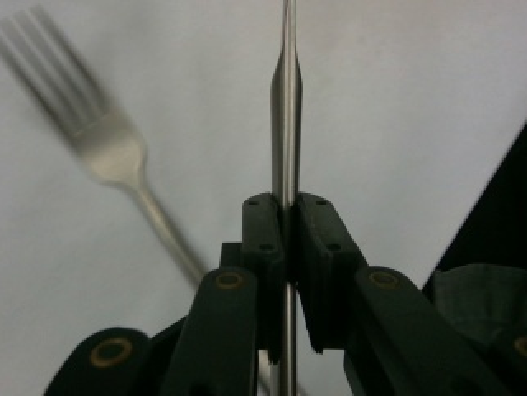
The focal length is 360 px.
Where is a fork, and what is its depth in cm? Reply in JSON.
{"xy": [102, 139], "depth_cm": 13.8}
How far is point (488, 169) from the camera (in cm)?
16.8
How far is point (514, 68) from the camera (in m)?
0.173
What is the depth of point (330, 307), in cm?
6.4
